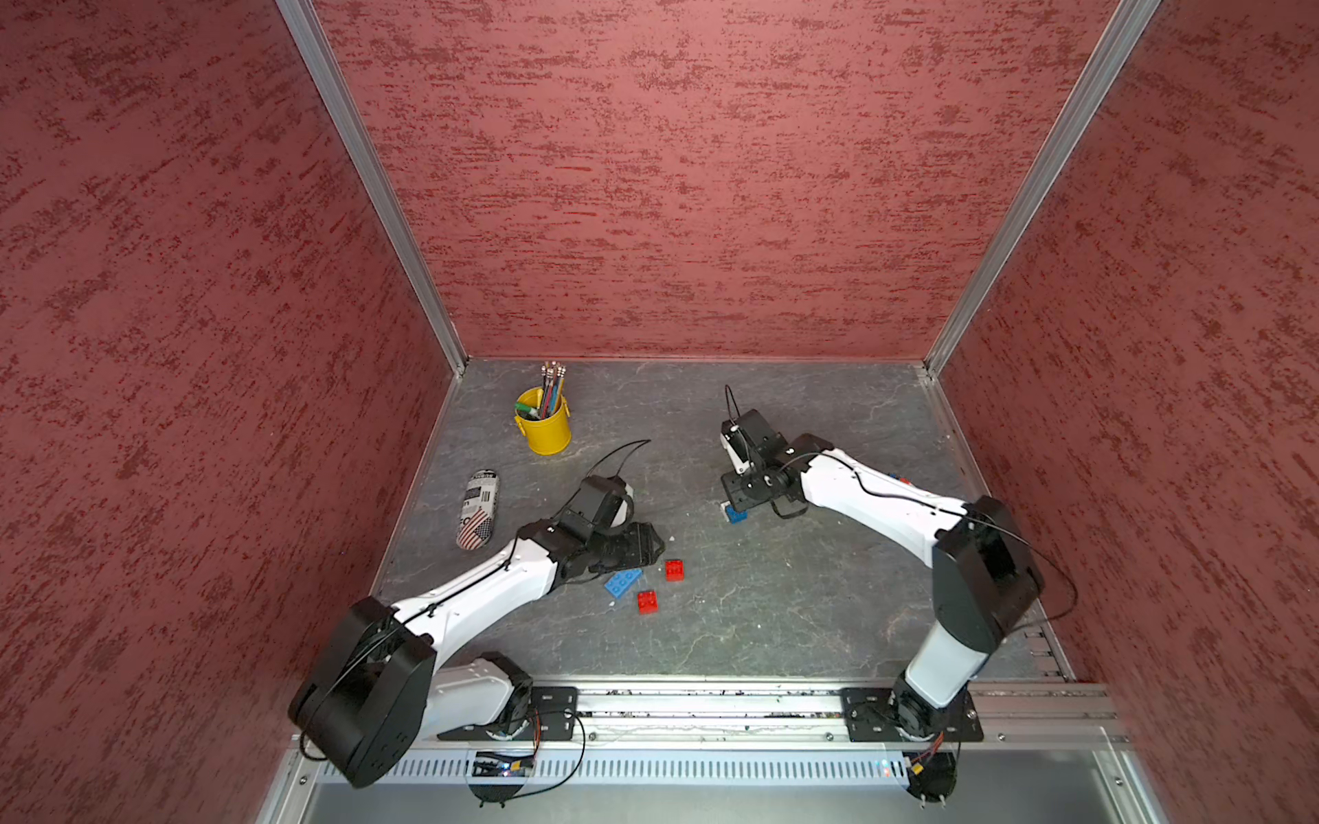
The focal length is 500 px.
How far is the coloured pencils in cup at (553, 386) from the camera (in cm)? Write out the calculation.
Physical size ≈ 10.9 cm
Edge pixels: (553, 360), (553, 413)
Size in the image = 413 - 360 = 53 px
Distance from the camera = focal length × physical size / size in the image = 500 × 10.9 / 53 = 102.8 cm
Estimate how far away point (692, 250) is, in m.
1.02
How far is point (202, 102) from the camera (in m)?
0.59
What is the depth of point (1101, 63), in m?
0.76
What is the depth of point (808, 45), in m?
0.75
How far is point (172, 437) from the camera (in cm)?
55.6
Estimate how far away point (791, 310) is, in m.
1.15
